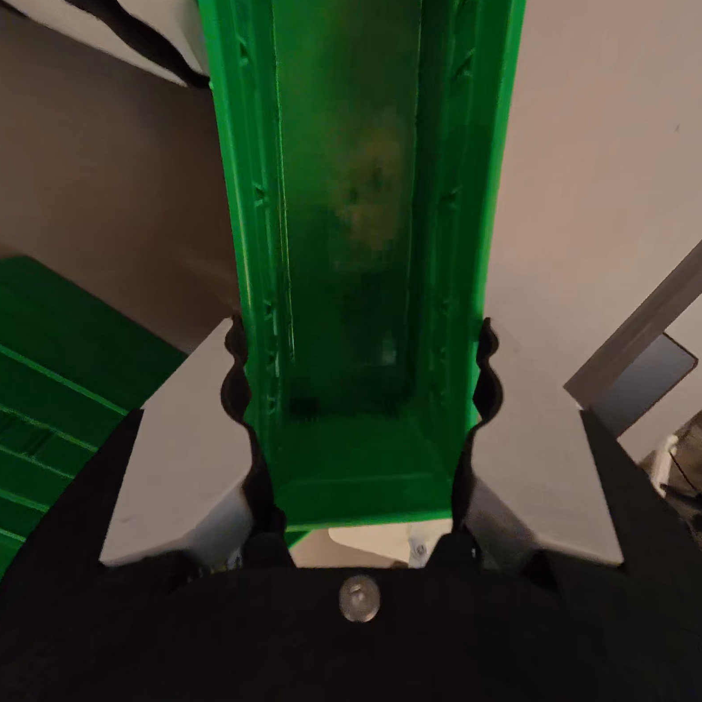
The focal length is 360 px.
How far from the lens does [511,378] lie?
0.096 meters

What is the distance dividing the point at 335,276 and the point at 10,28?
231 mm

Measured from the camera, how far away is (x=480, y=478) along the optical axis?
70mm

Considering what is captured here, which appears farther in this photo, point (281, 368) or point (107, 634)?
point (281, 368)

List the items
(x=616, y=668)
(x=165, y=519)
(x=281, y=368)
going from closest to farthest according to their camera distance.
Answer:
(x=616, y=668)
(x=165, y=519)
(x=281, y=368)

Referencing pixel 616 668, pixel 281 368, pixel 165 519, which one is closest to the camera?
pixel 616 668

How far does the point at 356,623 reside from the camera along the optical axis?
0.047 m

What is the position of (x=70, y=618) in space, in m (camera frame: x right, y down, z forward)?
(-0.039, 0.038, 0.052)

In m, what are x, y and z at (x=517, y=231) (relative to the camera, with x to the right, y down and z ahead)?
(0.139, -0.099, 0.290)

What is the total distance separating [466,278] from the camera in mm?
144

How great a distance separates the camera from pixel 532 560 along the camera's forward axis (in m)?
0.061

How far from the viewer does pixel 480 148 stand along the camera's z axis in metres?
0.128

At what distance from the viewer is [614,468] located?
0.071 m

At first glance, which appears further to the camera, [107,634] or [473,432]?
[473,432]

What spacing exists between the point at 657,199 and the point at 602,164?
2.50 inches

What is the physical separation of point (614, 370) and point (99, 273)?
48.2cm

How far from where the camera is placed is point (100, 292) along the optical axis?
0.283 m

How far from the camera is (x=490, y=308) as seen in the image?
1.050 feet

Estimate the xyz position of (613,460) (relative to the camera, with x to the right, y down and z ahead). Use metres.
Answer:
(0.055, 0.023, 0.073)

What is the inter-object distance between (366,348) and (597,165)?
0.776ft

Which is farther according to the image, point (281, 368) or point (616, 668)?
point (281, 368)

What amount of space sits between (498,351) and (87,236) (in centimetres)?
29.3

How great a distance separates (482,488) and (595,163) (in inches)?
12.34
